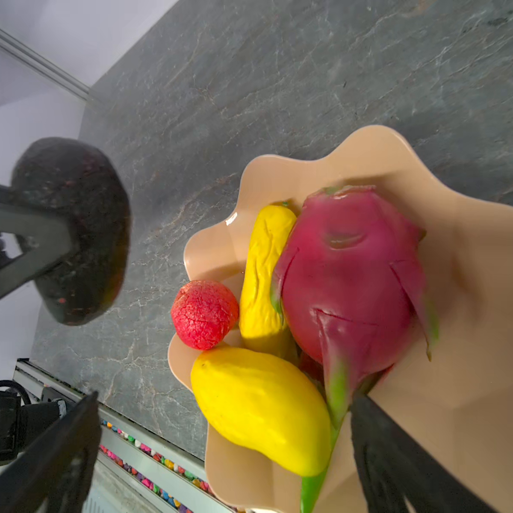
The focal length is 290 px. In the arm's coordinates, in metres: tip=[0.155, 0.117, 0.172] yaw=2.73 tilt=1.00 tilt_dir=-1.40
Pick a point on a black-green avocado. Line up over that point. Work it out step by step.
Black-green avocado: pixel (80, 222)
Where the gripper would land: (323, 385)
Gap right in the image ≈ -0.065 m
Gap up in the image ≈ 0.072 m
Image right, in the arm's axes = (cos(yaw), sin(yaw)) = (cos(2.73), sin(2.73)) = (-0.916, 0.400)
Image up, in the arm's axes = (-sin(yaw), cos(yaw)) = (-0.400, -0.916)
Move = gap right * image right + gap up * image up = -0.065 * (-0.916, 0.400) + 0.072 * (-0.400, -0.916) = (0.031, -0.092) m
New position = tip + move = (0.155, 0.117) + (0.031, -0.092) = (0.186, 0.025) m
Distance to move = sqrt(0.031^2 + (-0.092)^2) = 0.097 m
Already lined up (within 0.02 m)? 0.097 >= 0.02, so no
